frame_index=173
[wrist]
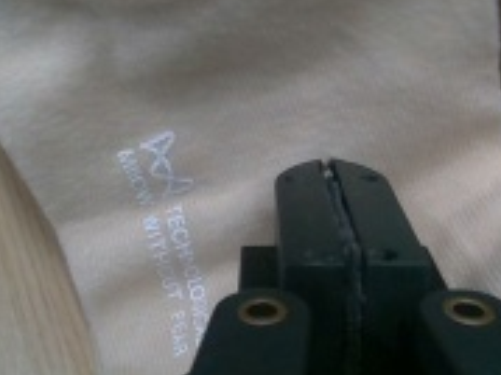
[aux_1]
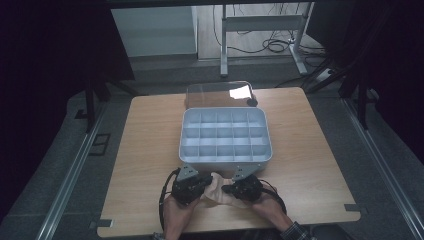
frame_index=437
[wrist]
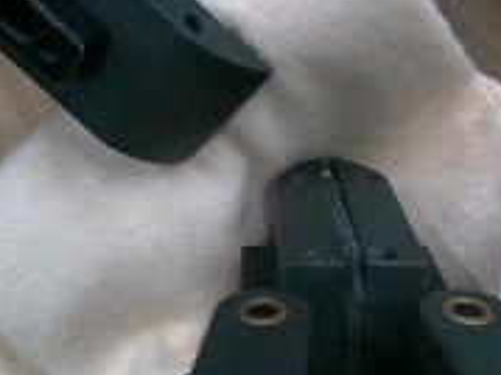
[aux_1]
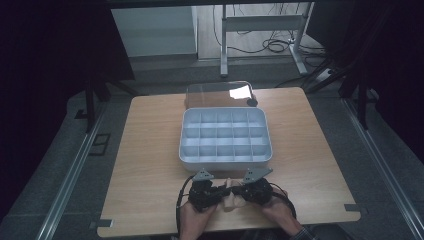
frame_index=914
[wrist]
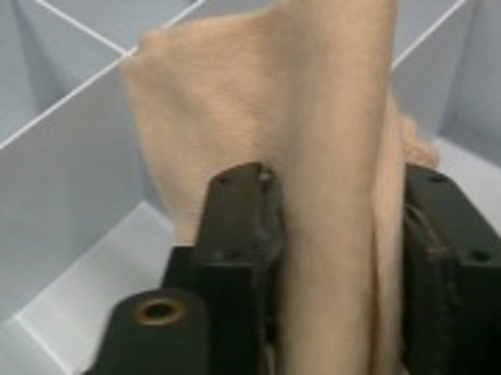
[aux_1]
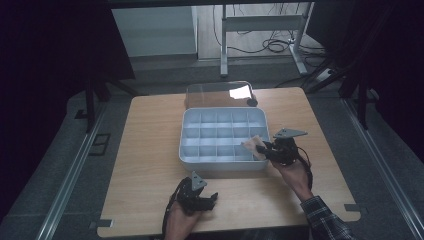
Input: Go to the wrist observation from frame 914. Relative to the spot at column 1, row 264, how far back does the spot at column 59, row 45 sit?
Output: About 26mm.
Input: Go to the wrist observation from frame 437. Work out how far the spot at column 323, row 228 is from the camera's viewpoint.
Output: About 80mm.
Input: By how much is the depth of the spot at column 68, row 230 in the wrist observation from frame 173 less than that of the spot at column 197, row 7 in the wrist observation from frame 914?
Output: 67mm.
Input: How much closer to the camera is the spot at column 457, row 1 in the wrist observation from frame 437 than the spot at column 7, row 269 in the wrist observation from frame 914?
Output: 29mm.
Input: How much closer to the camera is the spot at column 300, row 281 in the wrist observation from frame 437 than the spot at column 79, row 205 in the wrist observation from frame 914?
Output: 111mm.
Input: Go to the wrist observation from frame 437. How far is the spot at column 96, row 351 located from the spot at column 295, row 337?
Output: About 49mm.
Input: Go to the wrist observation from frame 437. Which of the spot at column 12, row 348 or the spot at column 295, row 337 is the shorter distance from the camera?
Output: The spot at column 295, row 337.
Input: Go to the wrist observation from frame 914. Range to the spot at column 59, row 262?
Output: About 191mm.
